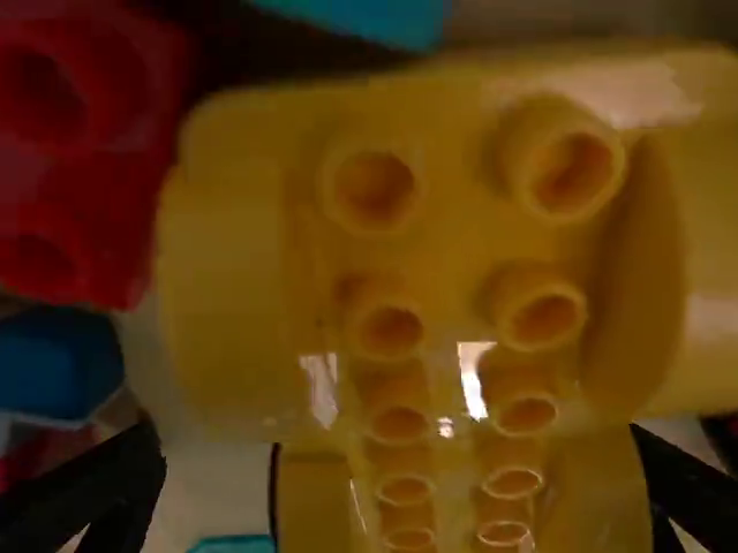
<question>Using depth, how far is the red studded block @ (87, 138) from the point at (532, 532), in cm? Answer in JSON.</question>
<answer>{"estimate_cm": 8.4}</answer>
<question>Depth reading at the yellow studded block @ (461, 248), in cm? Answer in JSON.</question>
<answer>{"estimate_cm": 4.8}</answer>
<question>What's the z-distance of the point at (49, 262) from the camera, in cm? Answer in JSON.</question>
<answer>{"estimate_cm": 5.0}</answer>
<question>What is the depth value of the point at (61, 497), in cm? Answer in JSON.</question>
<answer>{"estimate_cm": 6.6}</answer>
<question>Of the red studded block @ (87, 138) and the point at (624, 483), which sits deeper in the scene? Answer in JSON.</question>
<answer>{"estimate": "point at (624, 483)"}</answer>
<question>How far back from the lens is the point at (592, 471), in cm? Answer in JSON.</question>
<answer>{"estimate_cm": 6.5}</answer>
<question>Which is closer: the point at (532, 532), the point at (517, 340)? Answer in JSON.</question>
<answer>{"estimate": "point at (517, 340)"}</answer>
